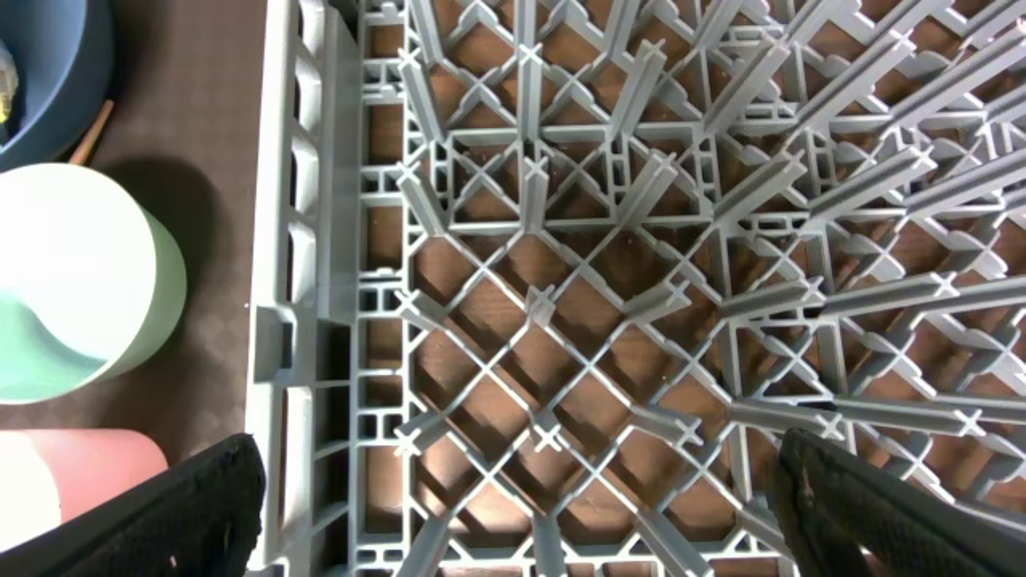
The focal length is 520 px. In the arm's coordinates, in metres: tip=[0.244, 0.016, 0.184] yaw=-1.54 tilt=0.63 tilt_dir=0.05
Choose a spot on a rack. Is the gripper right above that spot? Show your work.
Rack: pixel (529, 305)
Where the gripper would land: (515, 419)
Offset right in the picture ≈ 0.008 m
Offset up in the picture ≈ 0.059 m
Picture right, in the arm's axes = (cos(yaw), sin(yaw)) = (cos(-1.54), sin(-1.54)) = (0.031, -1.000)
Picture up, in the arm's axes = (-sin(yaw), cos(yaw)) = (1.000, 0.031)
Move = offset right × picture right + offset up × picture up = 0.008 × (0.031, -1.000) + 0.059 × (1.000, 0.031) = (0.059, -0.006) m
New position = tip + move = (0.244, 0.016) + (0.059, -0.006) = (0.303, 0.010) m
Length of the move = √(0.059² + (-0.006)²) = 0.059 m
Lined up (within 0.02 m)? 0.059 ≥ 0.02, so no
